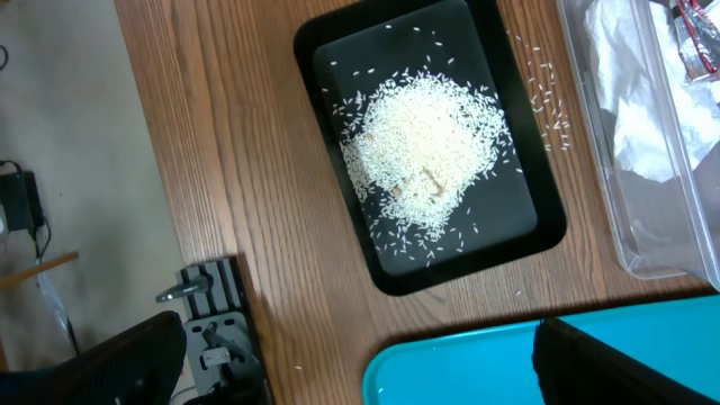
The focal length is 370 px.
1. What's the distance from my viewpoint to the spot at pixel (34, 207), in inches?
It's roughly 51.9 inches from the lens.
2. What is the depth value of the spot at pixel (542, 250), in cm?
Its depth is about 36.8 centimeters.
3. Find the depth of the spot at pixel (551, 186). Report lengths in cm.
Estimated at 35.9 centimeters.
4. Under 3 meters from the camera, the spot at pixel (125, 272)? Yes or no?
Yes
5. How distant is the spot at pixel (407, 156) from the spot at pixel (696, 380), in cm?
About 36.8 centimeters apart.
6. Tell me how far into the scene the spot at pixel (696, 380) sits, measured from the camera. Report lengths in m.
Roughly 0.365 meters from the viewpoint.
